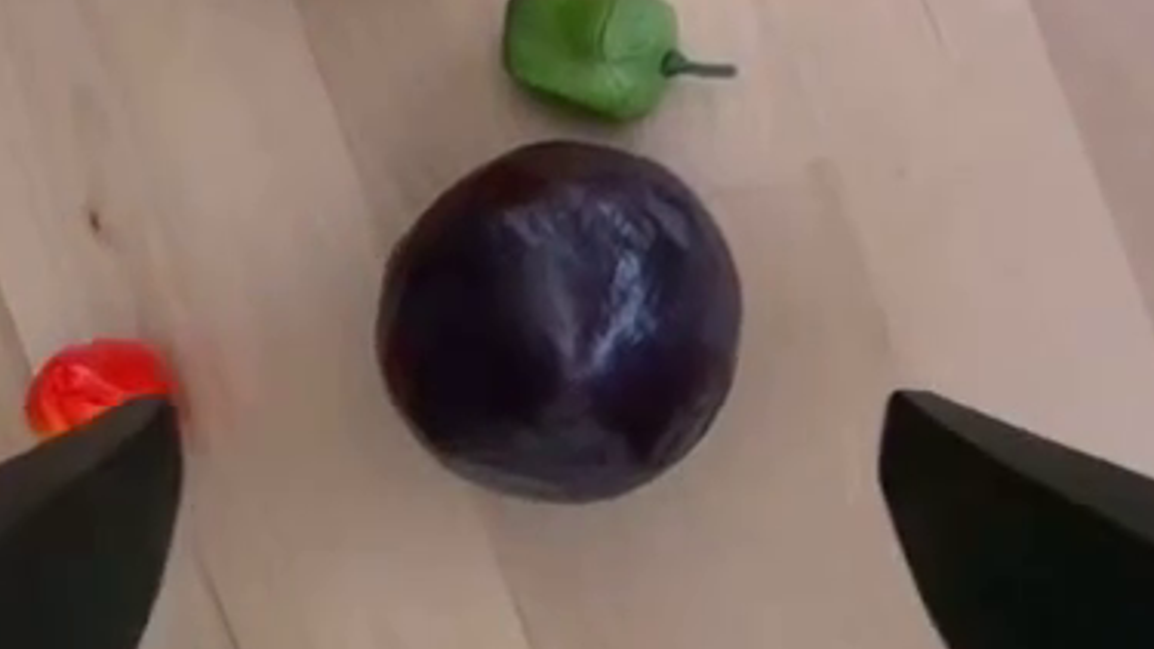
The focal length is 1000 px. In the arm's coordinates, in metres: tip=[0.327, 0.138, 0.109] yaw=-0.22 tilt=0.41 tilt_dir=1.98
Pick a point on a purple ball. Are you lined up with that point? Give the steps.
Purple ball: at (561, 318)
Spot straight below the gripper: (585, 378)
Gap right in the picture: about -0.004 m
Gap up in the picture: about 0.009 m
Picture right, in the arm's axes = (cos(yaw), sin(yaw)) = (cos(-0.22), sin(-0.22)) = (0.976, -0.218)
Picture up, in the arm's axes = (-sin(yaw), cos(yaw)) = (0.218, 0.976)
Move = gap right * picture right + gap up * picture up = -0.004 * (0.976, -0.218) + 0.009 * (0.218, 0.976) = (-0.002, 0.010) m
New position = tip + move = (0.327, 0.138) + (-0.002, 0.010) = (0.325, 0.148) m
Length of the move = sqrt((-0.002)^2 + 0.010^2) = 0.010 m
Lined up (within 0.02 m)? 0.010 < 0.02, so yes
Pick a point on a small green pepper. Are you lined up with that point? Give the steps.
Small green pepper: at (598, 47)
Spot straight below the gripper: (585, 378)
Gap right in the picture: about -0.001 m
Gap up in the picture: about 0.058 m
Picture right, in the arm's axes = (cos(yaw), sin(yaw)) = (cos(-0.22), sin(-0.22)) = (0.976, -0.218)
Picture up, in the arm's axes = (-sin(yaw), cos(yaw)) = (0.218, 0.976)
Move = gap right * picture right + gap up * picture up = -0.001 * (0.976, -0.218) + 0.058 * (0.218, 0.976) = (0.012, 0.057) m
New position = tip + move = (0.327, 0.138) + (0.012, 0.057) = (0.339, 0.195) m
Length of the move = sqrt(0.012^2 + 0.057^2) = 0.058 m
Lined up (within 0.02 m)? 0.058 >= 0.02, so no
